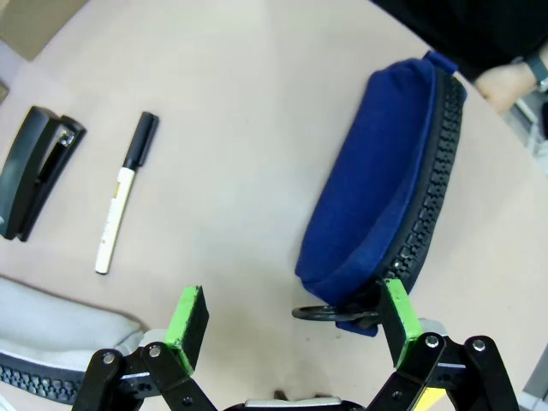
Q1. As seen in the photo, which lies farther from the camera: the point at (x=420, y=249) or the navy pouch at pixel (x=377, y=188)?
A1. navy pouch at pixel (x=377, y=188)

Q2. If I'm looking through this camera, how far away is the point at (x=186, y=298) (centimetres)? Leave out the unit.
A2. 12.5

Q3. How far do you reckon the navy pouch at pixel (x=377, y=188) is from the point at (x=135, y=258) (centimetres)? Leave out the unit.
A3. 19.0

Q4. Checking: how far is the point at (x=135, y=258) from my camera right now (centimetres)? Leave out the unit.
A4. 23.1

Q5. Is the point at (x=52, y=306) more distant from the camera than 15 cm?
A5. yes

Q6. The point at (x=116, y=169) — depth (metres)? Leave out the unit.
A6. 0.237

